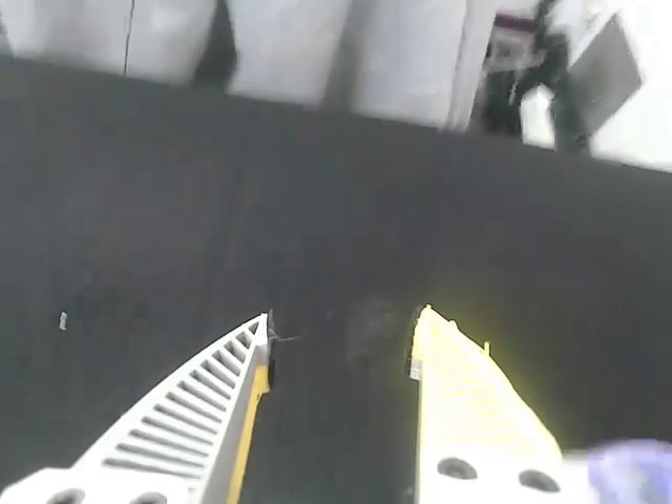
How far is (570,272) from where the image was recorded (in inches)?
16.55

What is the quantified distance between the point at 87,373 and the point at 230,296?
115 mm

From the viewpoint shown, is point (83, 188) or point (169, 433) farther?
point (83, 188)

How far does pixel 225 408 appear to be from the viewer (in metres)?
0.098

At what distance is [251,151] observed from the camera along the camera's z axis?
45.6cm

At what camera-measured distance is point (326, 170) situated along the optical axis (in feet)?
1.486

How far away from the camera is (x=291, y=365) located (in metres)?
0.361

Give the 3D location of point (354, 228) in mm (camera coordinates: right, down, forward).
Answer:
(29, -17, 424)

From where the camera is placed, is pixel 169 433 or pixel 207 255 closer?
pixel 169 433

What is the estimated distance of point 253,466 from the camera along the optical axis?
327 mm

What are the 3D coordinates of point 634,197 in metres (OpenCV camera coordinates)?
(0.307, -0.049, 0.467)

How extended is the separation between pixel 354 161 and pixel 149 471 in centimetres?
40.5

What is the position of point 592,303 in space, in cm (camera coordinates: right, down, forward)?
(23.1, 4.8, 40.7)

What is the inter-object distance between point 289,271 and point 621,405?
0.916 ft

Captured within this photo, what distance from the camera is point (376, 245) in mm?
418

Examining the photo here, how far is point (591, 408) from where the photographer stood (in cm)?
36.4

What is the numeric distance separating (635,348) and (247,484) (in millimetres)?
325

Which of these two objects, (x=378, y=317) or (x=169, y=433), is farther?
(x=378, y=317)

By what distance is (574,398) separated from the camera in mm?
366

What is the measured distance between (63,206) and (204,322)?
0.542ft

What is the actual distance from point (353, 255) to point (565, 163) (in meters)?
0.248
